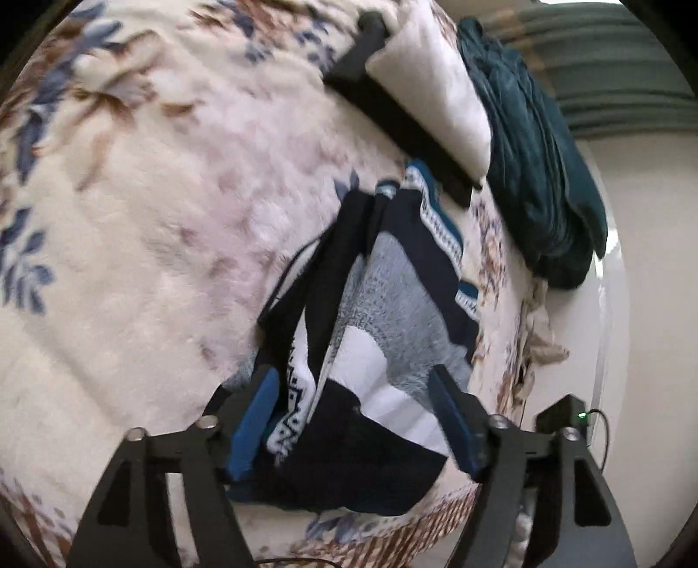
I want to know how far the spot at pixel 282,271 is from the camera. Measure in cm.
around 18.9 centimetres
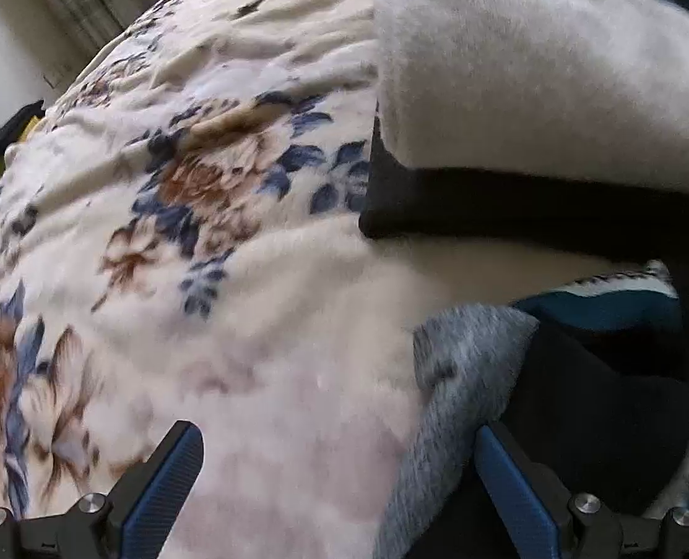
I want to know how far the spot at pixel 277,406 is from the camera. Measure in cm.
around 15.6 centimetres
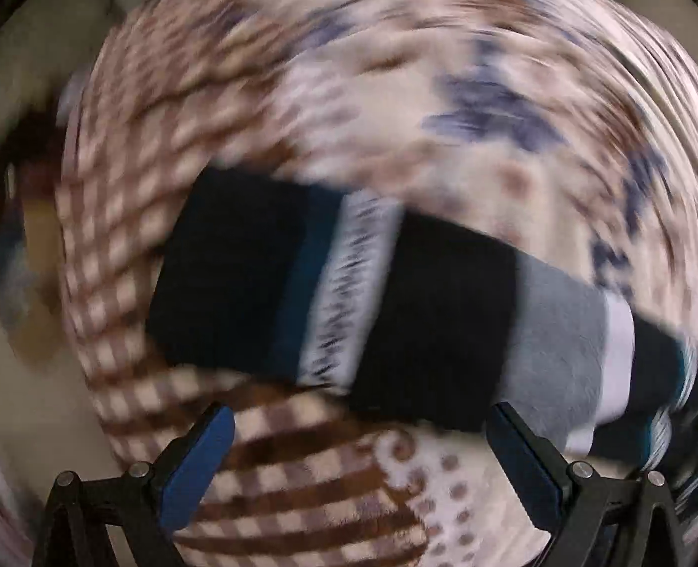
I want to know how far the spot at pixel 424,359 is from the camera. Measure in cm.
around 13.7 centimetres
